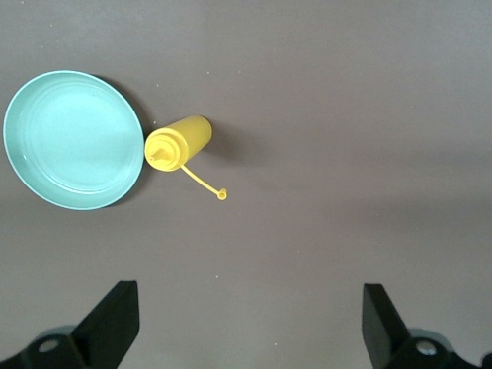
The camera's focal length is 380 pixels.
Operator: To reach the mint-green plate at (73, 131) from the image centre, should the gripper move away from or towards the image's left edge?
Robot: Towards.
Operator: Which side of the photo is the yellow squeeze bottle at (172, 145) on, left or right?
Robot: Left.
